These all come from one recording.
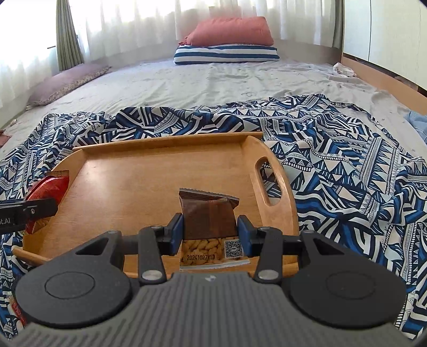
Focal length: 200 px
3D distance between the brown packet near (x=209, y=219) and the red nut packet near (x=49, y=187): 17.5 cm
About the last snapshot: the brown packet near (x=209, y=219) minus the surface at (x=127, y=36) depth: -110.6 cm
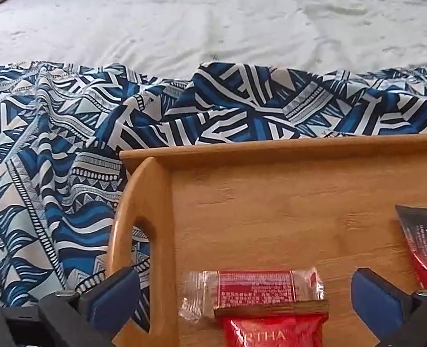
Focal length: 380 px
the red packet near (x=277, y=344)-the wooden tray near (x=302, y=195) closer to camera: the red packet
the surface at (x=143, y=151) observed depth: 31.9 cm
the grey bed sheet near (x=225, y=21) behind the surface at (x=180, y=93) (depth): 26.7 cm
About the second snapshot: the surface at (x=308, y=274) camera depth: 23.0 cm
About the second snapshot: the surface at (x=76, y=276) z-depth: 21.7 cm
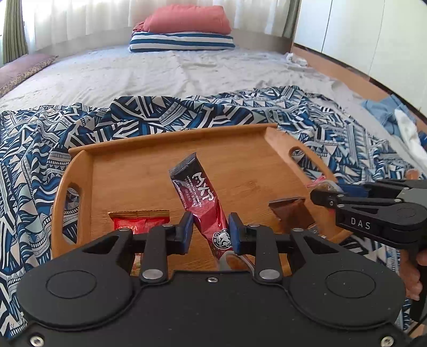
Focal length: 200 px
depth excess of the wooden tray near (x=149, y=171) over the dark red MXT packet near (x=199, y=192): 10.2 cm
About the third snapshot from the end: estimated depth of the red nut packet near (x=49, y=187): 16.2 cm
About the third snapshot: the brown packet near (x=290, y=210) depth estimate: 21.7 cm
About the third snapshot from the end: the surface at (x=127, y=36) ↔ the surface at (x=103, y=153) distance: 147.0 cm
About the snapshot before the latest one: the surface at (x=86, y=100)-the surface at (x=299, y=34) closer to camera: the surface at (x=86, y=100)
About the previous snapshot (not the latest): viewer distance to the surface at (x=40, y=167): 29.6 cm
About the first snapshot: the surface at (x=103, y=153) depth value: 34.4 cm
